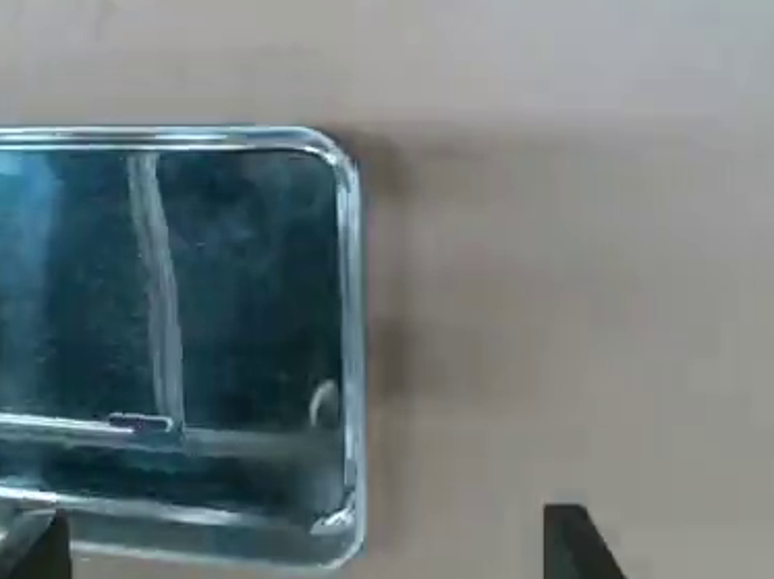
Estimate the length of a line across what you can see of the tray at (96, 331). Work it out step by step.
Real size ≈ 20.6 cm
Edge pixels: (84, 127), (84, 548)
Size in pixels = 548 - 127 = 421 px
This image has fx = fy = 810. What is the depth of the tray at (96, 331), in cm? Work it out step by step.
Distance = focal length · real size / size in pixels = 810 · 20.6 / 421 = 39.6 cm
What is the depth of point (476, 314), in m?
0.353
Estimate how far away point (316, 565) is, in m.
0.377
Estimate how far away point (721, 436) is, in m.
0.344
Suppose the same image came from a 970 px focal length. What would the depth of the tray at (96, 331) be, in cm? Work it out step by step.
Distance = focal length · real size / size in pixels = 970 · 20.6 / 421 = 47.5 cm
